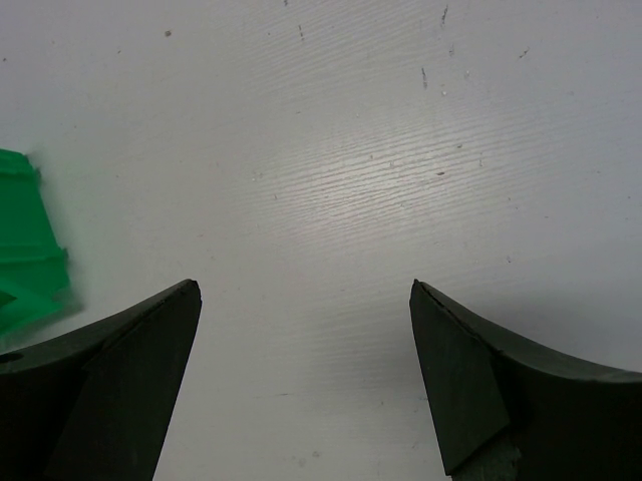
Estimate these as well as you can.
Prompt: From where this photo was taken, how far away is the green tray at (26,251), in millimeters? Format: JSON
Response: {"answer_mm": 351}

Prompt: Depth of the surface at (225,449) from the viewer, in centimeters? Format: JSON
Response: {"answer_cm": 33.5}

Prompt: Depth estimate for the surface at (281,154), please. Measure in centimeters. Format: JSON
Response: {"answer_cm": 31.2}

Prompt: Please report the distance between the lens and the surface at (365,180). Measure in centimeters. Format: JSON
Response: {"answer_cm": 29.1}

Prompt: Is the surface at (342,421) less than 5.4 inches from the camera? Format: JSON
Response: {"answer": false}

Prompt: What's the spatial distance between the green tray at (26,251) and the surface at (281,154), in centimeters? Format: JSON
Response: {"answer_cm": 25.0}

